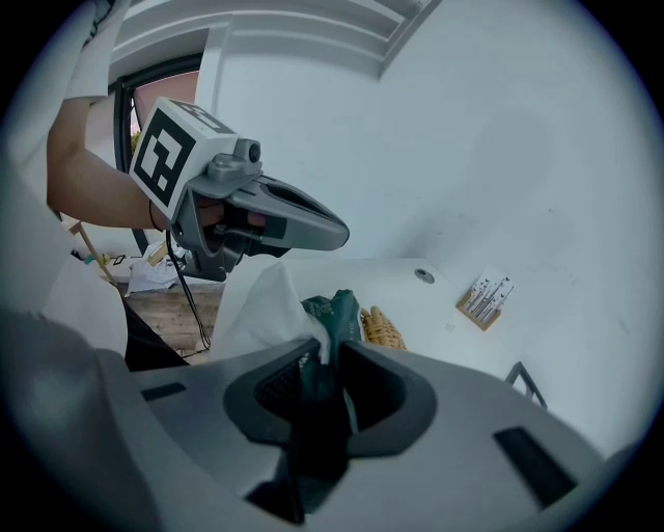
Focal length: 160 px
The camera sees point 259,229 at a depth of 115 mm.
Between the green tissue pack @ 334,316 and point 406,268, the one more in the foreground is the green tissue pack @ 334,316.
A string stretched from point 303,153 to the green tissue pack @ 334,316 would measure 773 mm.
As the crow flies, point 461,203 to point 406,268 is 240 mm.
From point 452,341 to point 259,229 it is 361 mm.
